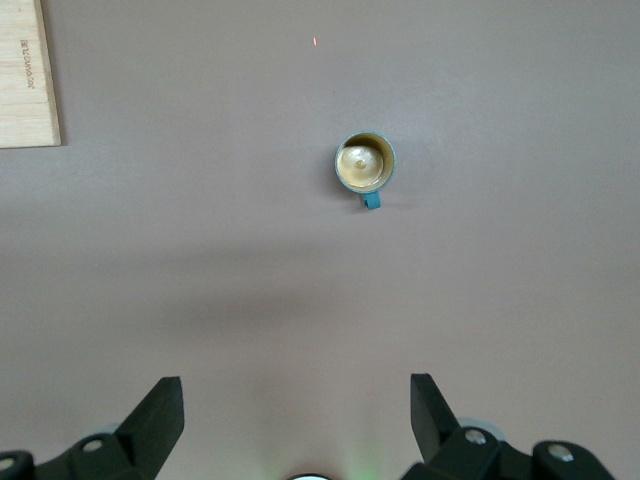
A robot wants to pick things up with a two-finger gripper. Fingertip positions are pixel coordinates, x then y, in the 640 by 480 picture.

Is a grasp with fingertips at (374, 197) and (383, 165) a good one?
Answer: No

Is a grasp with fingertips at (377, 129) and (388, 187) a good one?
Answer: Yes

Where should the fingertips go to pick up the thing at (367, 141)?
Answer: [[365, 178], [376, 212]]

